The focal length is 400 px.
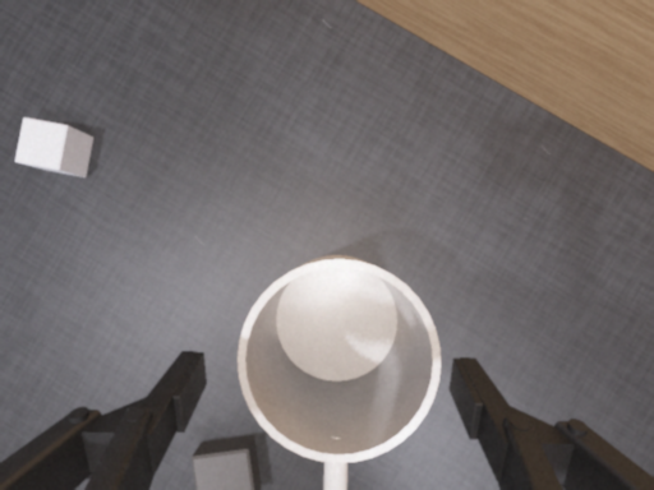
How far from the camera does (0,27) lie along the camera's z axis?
24.8 centimetres

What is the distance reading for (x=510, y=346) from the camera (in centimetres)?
24.3

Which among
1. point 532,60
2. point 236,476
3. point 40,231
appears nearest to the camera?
point 236,476

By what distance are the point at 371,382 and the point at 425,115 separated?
0.530 feet

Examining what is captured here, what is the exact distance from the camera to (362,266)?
0.507ft

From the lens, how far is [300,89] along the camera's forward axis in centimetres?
24.5

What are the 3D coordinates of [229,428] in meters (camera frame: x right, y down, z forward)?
(-0.060, 0.113, 0.245)

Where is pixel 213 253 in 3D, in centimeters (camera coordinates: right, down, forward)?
(-7.0, 0.5, 24.5)

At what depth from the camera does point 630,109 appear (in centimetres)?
67.4

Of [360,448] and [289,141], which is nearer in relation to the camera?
[360,448]

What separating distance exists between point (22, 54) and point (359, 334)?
0.27 meters

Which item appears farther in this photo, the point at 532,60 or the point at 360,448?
the point at 532,60

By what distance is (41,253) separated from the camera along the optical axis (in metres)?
0.25

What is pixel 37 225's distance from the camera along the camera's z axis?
247 millimetres

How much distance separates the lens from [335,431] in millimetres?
174

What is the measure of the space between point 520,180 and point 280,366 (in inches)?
7.08

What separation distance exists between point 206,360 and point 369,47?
0.22 metres

